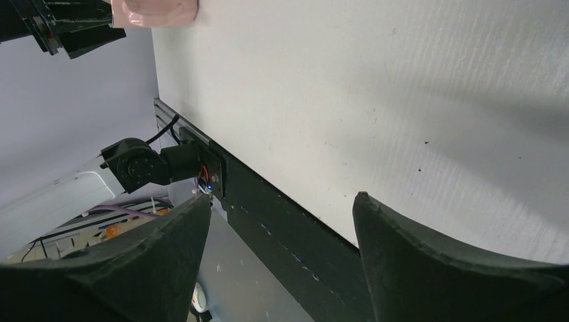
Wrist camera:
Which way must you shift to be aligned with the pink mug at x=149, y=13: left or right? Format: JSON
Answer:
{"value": "left"}
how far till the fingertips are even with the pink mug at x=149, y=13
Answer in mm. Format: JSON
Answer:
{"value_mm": 295}
